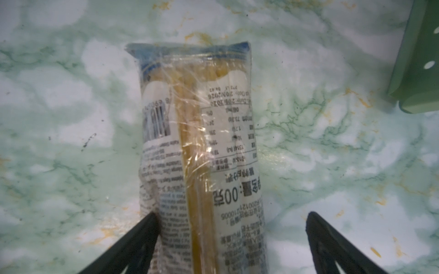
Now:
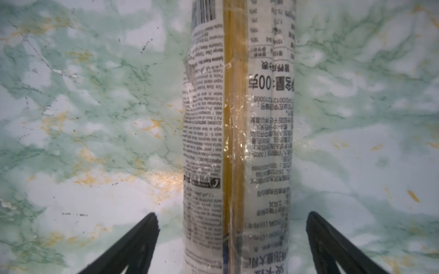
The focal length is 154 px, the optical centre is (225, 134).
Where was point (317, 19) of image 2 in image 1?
[271, 103]
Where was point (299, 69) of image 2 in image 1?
[262, 150]
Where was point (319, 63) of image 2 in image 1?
[279, 143]
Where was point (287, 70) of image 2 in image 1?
[251, 173]
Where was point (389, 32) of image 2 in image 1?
[331, 110]
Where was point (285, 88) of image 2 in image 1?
[252, 192]
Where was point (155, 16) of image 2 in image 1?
[98, 108]
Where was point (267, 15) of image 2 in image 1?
[225, 125]
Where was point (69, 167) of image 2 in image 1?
out of view
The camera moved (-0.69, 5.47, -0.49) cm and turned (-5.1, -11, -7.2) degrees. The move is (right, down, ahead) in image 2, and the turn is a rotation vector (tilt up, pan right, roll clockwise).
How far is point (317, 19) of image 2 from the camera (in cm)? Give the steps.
Same point in image 1: (271, 103)
Lens distortion: small, but non-square pixels can throw off triangulation
Estimated depth ~ 11.8 cm
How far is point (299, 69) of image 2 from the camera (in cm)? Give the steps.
Same point in image 1: (262, 150)
Lens distortion: small
Without the rotation = (262, 150) rotated by (5.1, 11, 7.2) degrees = (293, 144)
Parallax in y = 144 - 69 = 75 px
Pixels from centre = 144 - 134 = 10 px
Depth = (focal length * move down - pixels from centre * move ahead) / parallax = (154 * 5.47 - 10 * (-0.49)) / 75 = (842.38 - (-4.9)) / 75 = 847.28 / 75 = 11.3 cm
